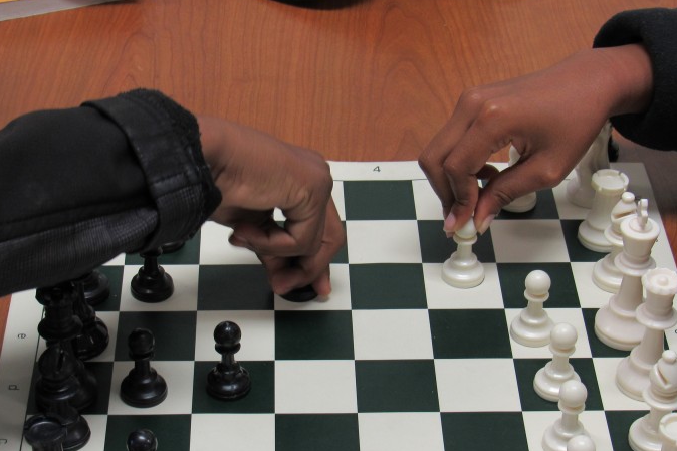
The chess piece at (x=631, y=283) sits 1.22 m from the camera.
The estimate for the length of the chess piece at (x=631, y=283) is 0.10 m.
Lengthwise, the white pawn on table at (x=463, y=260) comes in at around 0.05 m.
